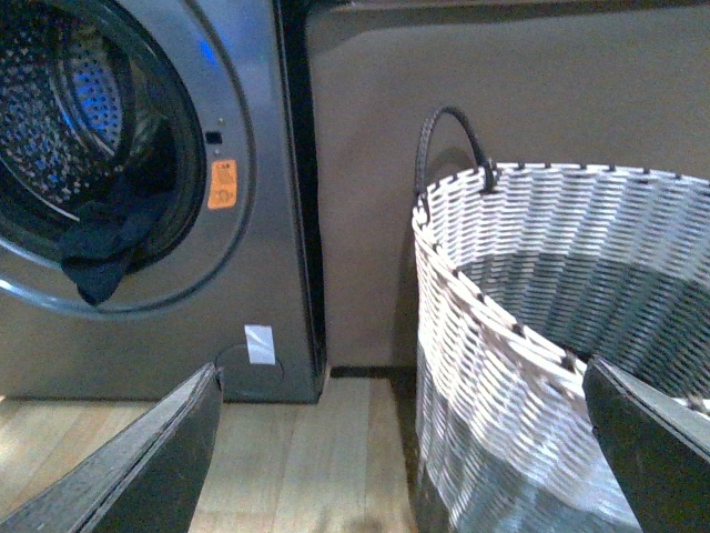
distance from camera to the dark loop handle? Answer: 451 millimeters
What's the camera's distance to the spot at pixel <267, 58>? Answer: 448 millimeters
